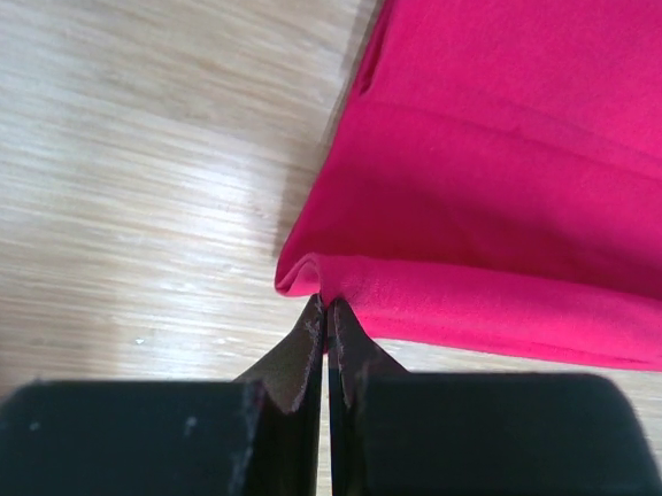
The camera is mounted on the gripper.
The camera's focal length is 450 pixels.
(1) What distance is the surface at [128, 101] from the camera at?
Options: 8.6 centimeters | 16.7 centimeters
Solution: 16.7 centimeters
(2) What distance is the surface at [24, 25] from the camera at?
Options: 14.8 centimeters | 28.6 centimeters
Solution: 14.8 centimeters
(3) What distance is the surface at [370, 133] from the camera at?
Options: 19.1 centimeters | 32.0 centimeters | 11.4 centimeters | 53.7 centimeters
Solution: 19.1 centimeters
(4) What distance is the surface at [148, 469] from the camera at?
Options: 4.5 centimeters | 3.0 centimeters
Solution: 3.0 centimeters
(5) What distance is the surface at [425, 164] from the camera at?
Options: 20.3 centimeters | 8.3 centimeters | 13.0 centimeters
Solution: 20.3 centimeters
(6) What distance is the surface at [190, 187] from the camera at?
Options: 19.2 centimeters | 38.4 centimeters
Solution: 19.2 centimeters
